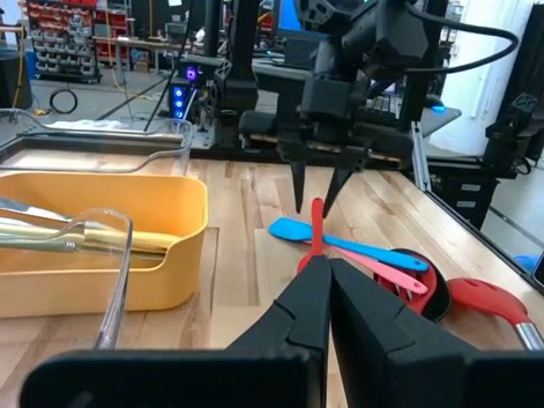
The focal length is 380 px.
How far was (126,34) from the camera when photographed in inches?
155.77

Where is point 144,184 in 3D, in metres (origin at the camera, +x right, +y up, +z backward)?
(-0.132, 0.020, -0.400)

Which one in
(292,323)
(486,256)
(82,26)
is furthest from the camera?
(82,26)

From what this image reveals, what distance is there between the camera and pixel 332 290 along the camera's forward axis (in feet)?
0.28

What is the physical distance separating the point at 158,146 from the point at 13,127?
22.6 cm

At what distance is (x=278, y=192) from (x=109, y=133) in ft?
1.19

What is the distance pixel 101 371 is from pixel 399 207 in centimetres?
59.4

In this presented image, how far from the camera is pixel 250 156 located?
0.71 meters

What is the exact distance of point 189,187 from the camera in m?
0.40

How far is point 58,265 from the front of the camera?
337 millimetres

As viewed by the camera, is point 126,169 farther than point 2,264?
Yes

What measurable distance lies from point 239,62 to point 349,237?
375 mm

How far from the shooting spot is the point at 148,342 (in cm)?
31.7

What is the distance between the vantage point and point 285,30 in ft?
3.53

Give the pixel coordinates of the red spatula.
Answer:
[317, 228]

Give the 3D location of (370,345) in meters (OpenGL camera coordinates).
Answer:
(0.018, -0.025, -0.066)

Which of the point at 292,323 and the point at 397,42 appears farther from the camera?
the point at 397,42

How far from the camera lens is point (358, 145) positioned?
1.275ft
